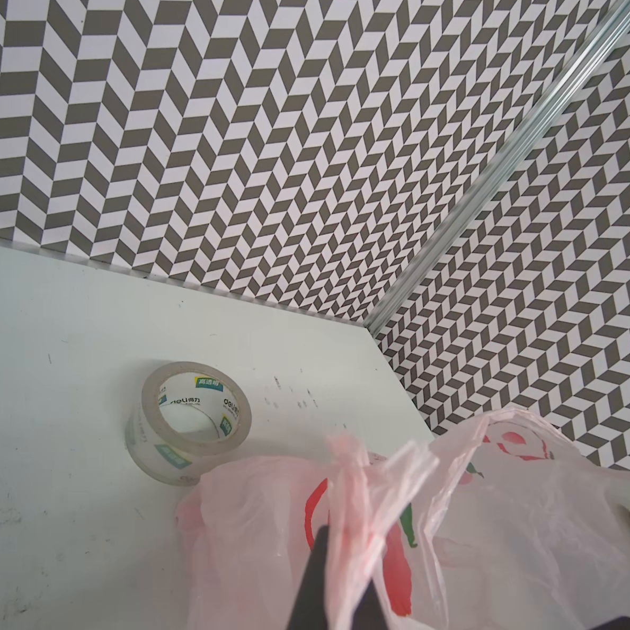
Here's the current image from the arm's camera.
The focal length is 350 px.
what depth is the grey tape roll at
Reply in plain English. That's 35.8 cm.
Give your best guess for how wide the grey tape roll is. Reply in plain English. 9.0 cm or so.
